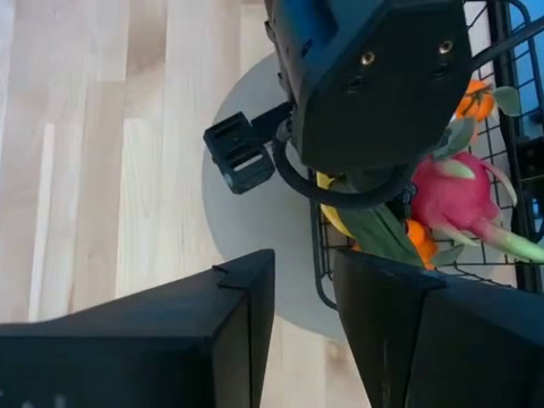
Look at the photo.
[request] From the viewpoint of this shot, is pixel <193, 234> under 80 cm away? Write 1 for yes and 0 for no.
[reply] 1
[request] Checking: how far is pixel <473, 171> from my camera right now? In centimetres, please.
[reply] 34.9
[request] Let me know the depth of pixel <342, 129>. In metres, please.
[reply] 0.149
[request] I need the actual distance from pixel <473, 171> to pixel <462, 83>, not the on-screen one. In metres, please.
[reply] 0.240
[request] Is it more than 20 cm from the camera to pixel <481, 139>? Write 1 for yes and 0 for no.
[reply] 1
